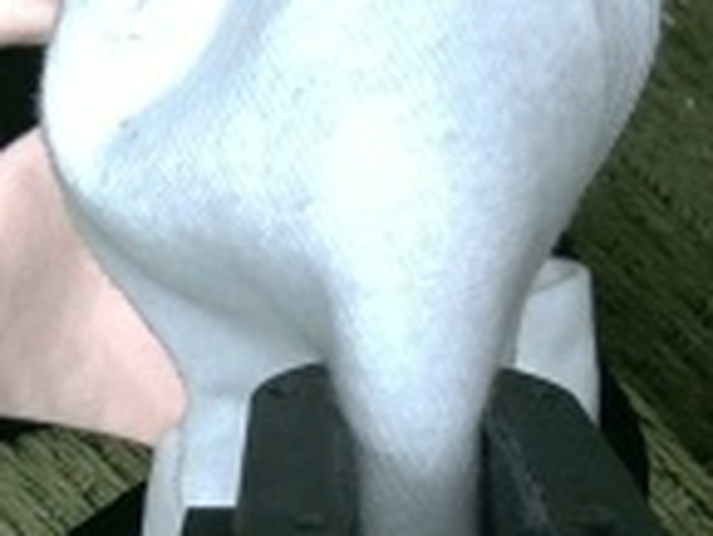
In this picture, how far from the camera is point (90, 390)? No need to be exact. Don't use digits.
Twenty-five centimetres.
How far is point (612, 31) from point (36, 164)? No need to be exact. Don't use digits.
Seventeen centimetres.
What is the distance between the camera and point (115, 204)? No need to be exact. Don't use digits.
Eleven centimetres.
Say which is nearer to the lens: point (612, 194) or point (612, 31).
Point (612, 31).
